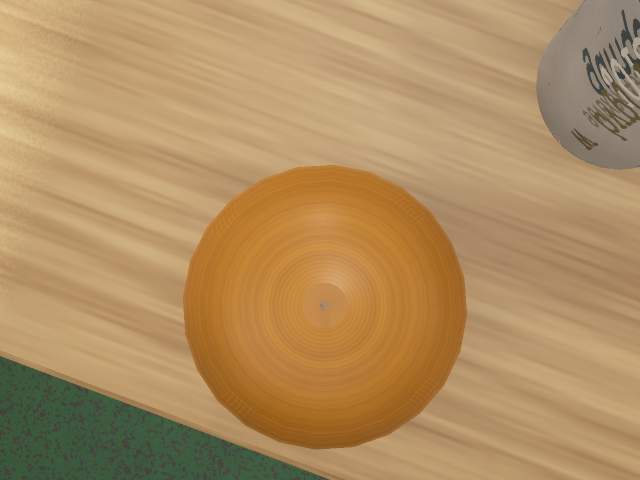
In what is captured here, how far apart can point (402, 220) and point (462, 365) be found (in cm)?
7.8

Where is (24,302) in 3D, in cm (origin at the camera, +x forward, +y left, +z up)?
(34.7, 9.5, -2.0)

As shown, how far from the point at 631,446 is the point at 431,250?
110 mm

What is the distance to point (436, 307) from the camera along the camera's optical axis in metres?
0.283

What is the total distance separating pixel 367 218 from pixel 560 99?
7.8 centimetres

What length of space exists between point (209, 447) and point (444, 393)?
896mm

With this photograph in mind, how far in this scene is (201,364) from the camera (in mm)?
293

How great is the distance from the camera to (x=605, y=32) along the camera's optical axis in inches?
10.31

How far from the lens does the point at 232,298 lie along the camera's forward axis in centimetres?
27.9

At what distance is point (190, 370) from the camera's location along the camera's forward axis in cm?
34.6

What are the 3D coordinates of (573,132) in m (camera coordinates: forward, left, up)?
(0.325, -0.076, 0.032)

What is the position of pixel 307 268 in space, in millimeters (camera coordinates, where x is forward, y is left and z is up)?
(274, 3, -7)

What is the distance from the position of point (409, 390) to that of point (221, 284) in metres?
0.057

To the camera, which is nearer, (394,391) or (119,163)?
(394,391)

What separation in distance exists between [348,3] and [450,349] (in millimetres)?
126

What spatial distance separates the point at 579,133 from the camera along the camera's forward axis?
321 mm

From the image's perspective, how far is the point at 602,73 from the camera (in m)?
0.273

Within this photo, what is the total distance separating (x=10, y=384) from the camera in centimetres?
121.3

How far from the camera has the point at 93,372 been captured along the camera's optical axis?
346mm

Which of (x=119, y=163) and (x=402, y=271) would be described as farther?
(x=119, y=163)
